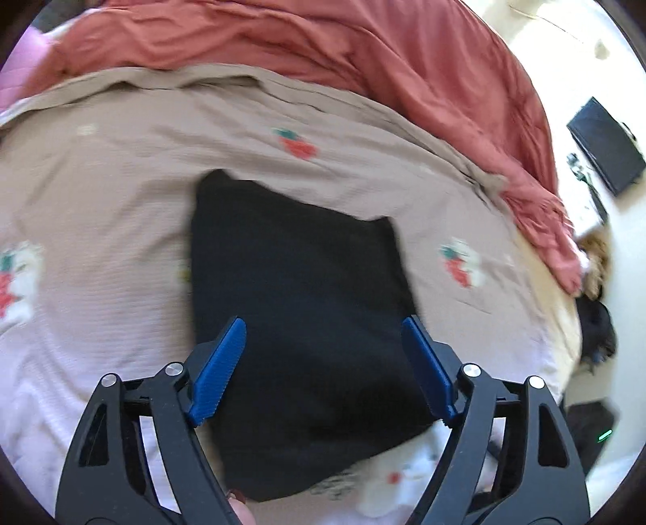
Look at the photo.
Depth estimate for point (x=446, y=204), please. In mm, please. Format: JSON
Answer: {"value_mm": 411}
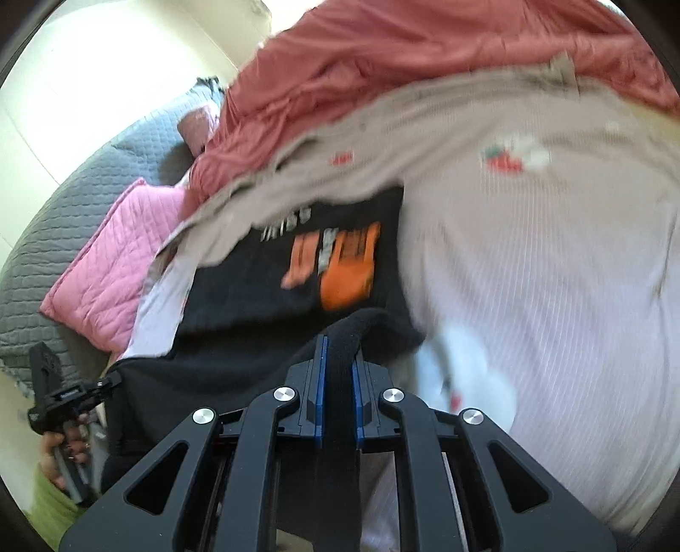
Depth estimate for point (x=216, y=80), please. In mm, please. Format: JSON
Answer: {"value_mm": 1400}
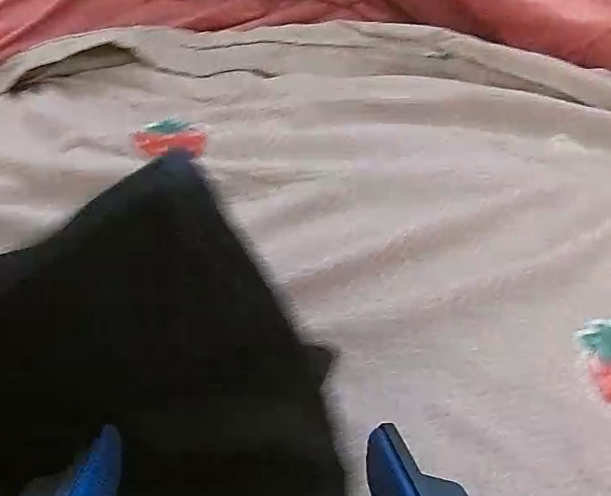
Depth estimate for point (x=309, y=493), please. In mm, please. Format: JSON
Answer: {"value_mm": 141}
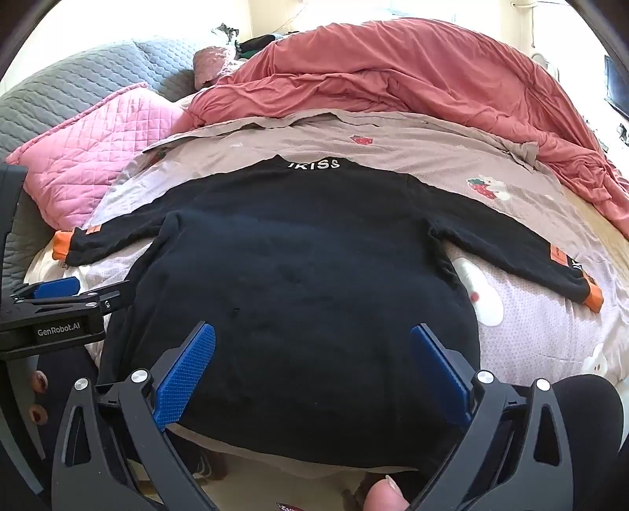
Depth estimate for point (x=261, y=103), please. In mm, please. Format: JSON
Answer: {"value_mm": 603}
